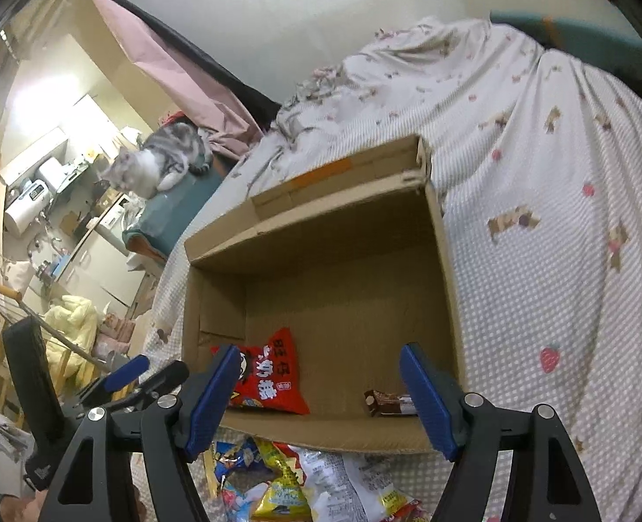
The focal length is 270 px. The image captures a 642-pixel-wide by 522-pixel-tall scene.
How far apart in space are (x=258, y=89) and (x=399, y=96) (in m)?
0.986

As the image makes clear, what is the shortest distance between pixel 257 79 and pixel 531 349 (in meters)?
1.639

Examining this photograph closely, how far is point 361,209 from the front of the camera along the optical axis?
21.4 cm

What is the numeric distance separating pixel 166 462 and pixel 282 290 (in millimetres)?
304

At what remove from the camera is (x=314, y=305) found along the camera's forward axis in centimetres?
31.7

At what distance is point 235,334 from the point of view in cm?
34.5

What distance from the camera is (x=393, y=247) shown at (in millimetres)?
278

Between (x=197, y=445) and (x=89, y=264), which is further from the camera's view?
(x=89, y=264)

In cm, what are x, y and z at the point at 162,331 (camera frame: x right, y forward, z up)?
(-32.1, 46.4, -13.9)

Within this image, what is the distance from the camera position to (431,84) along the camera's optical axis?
69.2cm

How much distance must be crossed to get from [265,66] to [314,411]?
1.602m

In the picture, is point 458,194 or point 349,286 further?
point 458,194

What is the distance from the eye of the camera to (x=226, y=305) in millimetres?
343

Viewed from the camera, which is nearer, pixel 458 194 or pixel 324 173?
pixel 458 194

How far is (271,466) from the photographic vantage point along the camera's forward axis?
18.1 centimetres

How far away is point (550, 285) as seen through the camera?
0.197m

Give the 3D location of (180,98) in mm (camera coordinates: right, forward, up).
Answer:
(-552, 818, 652)

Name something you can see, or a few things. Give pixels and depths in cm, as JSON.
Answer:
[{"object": "small brown wrapped bar", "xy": [385, 402], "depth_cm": 22.2}]
